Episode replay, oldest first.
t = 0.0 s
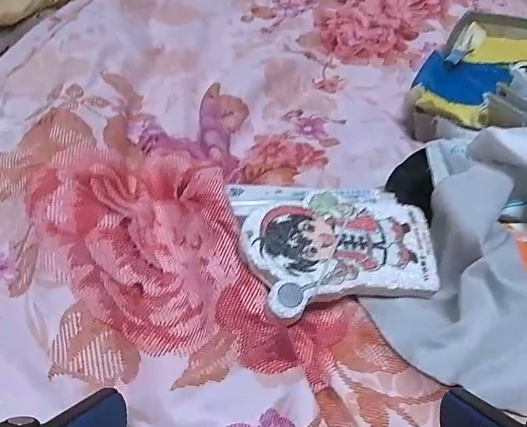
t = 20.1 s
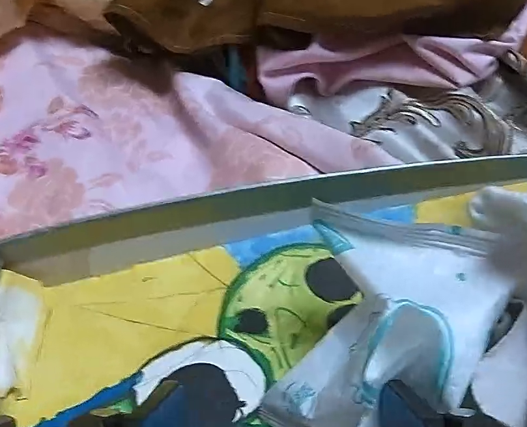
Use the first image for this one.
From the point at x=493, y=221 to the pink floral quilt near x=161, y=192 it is 187 mm.
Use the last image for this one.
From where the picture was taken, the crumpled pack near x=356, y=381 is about 137 mm away.
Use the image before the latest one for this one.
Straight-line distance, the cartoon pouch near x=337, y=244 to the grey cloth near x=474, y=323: 74 mm.
